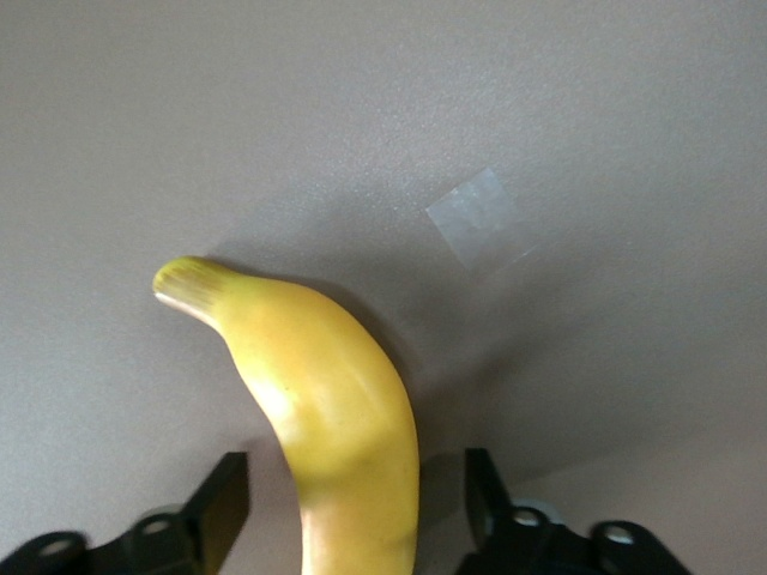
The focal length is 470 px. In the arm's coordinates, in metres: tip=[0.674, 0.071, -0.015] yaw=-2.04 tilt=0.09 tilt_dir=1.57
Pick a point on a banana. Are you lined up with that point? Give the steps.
Banana: pixel (336, 406)
Spot straight below the gripper: (358, 468)
Gap right in the image ≈ 0.000 m
Gap up in the image ≈ 0.036 m
Image right, in the arm's axes = (cos(yaw), sin(yaw)) = (cos(-2.04), sin(-2.04)) = (-0.452, -0.892)
Image up, in the arm's axes = (-sin(yaw), cos(yaw)) = (0.892, -0.452)
Move = gap right * image right + gap up * image up = 0.000 * (-0.452, -0.892) + 0.036 * (0.892, -0.452) = (0.032, -0.016) m
Target = tip + move = (0.674, 0.071) + (0.032, -0.016) = (0.706, 0.055) m
Distance to move = sqrt(0.032^2 + (-0.016)^2) = 0.036 m
Lined up (within 0.02 m)? 0.036 >= 0.02, so no
